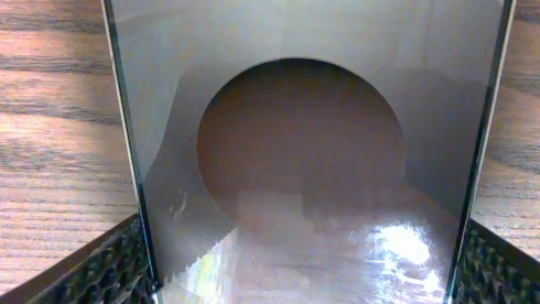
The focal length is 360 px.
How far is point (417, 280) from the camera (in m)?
0.093
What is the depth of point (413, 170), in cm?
8.2
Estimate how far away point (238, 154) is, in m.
0.081
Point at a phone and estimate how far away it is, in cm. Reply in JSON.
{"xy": [308, 24], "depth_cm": 7.0}
